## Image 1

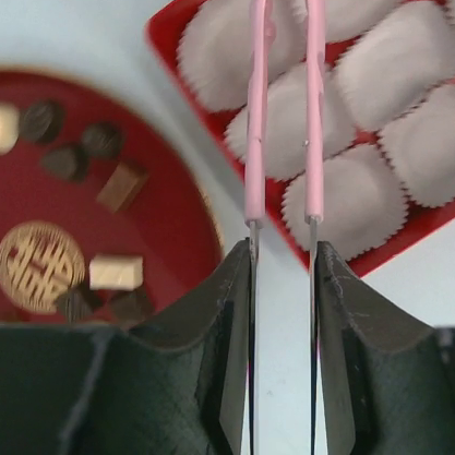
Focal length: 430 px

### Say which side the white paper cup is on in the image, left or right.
Right.

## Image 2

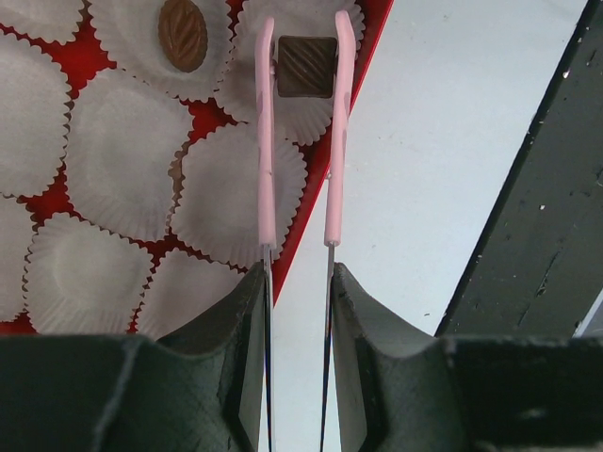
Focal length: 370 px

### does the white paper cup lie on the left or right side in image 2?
Left.

